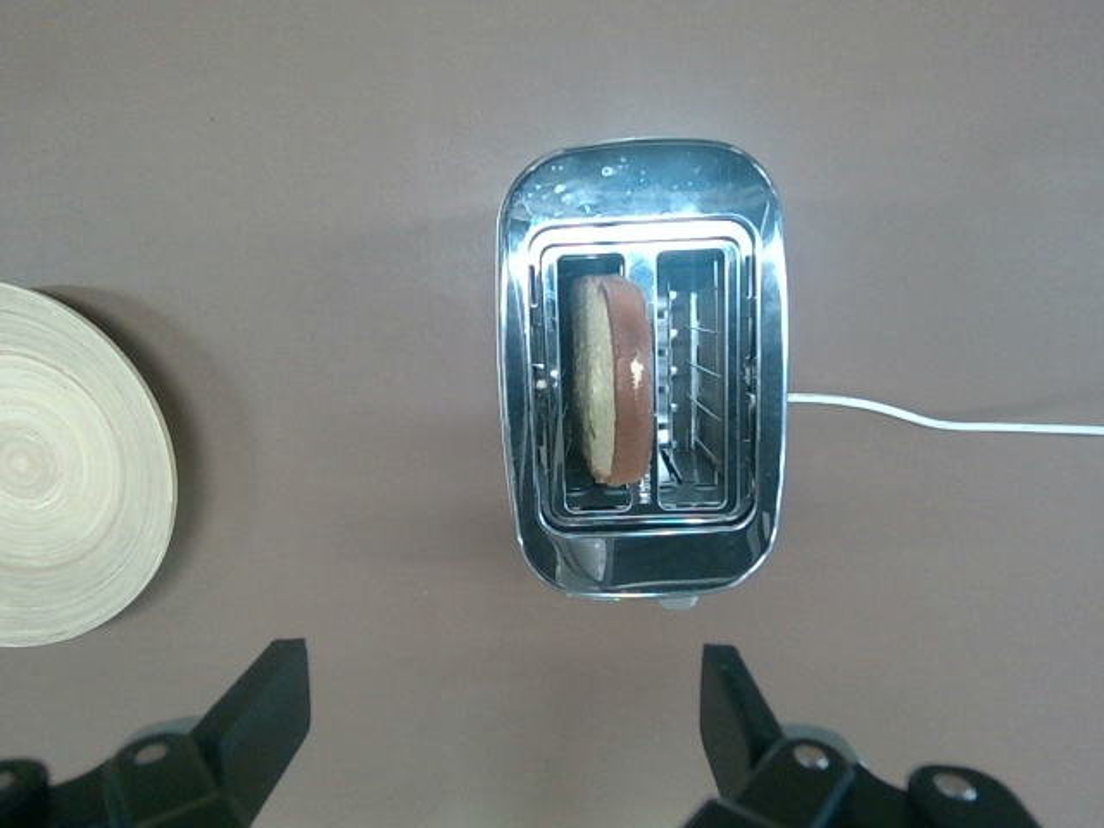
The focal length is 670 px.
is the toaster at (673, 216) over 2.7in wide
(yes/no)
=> Yes.
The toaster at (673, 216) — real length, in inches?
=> 9.7in.
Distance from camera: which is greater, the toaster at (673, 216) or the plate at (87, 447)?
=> The plate.
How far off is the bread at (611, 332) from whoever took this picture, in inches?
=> 12.0in.
